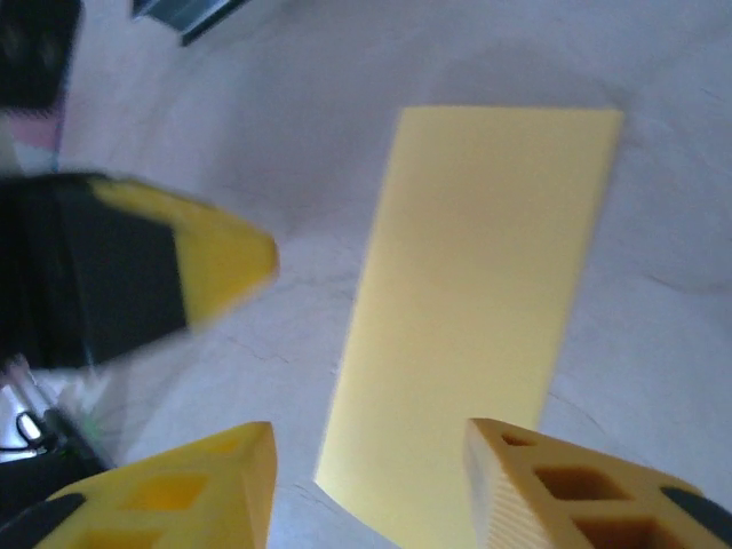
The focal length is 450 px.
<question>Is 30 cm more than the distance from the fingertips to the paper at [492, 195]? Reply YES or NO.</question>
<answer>YES.</answer>
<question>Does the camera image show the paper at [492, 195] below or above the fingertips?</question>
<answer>Above.</answer>
